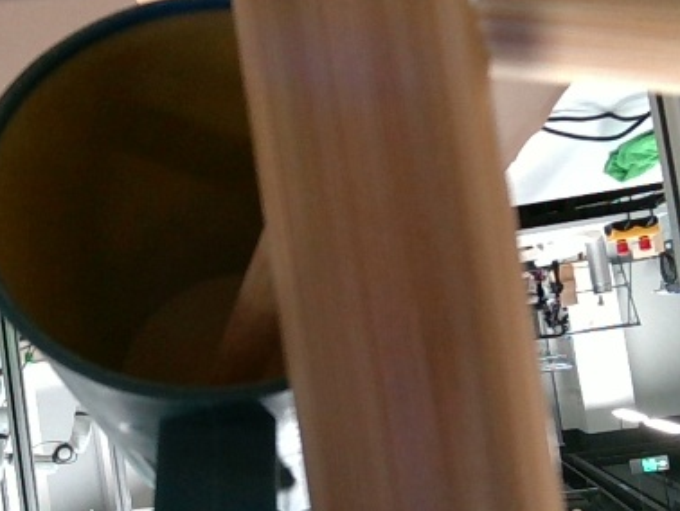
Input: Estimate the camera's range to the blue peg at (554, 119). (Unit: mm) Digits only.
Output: Not found.
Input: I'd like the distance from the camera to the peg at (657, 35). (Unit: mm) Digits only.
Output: 68
